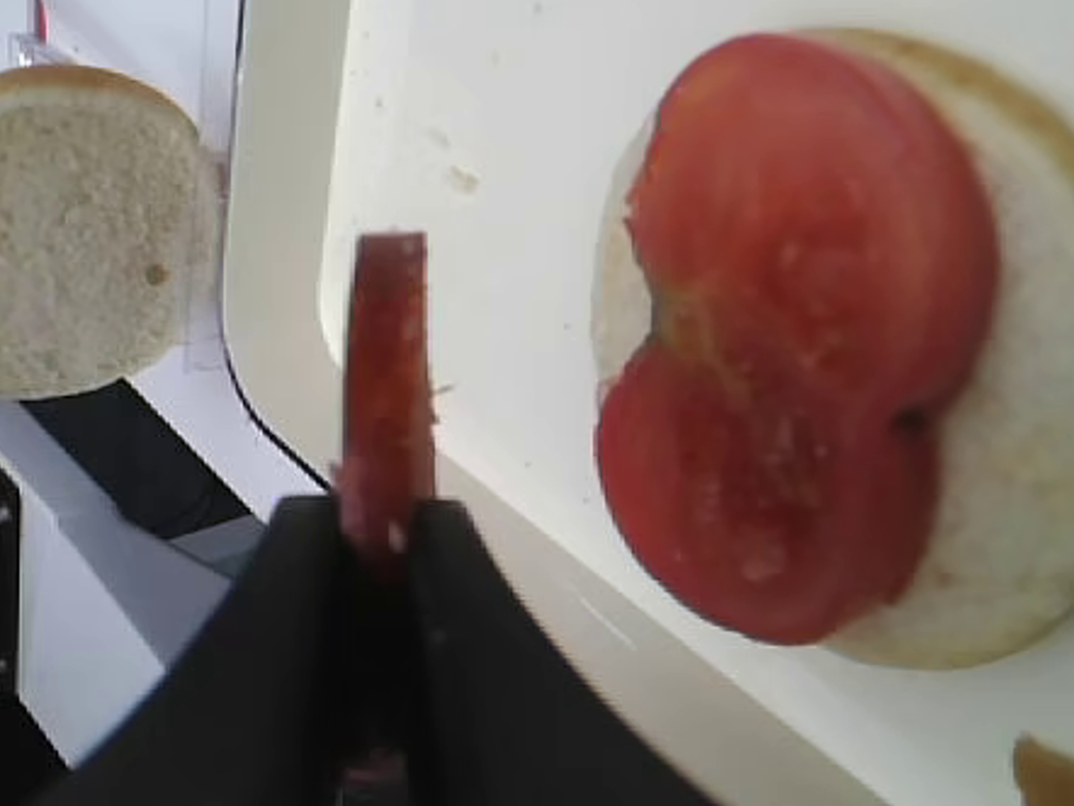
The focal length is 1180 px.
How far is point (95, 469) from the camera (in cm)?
44.8
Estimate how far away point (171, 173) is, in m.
0.31
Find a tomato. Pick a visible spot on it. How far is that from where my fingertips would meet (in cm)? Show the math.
Where the fingertips would meet: at (374, 592), depth ≈ 11.9 cm
Tomato: at (810, 214), depth ≈ 16.2 cm
Forward = object depth − fingertip depth = 16.2 − 11.9 = 4.3 cm
Right of the fingertips ≈ 5.9 cm
Down from the fingertips ≈ -4.0 cm
Distance = √(forward² + right² + down²) = √(4.3² + 5.9² + (-4.0)²) = 8.3 cm
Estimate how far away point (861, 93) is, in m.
0.15
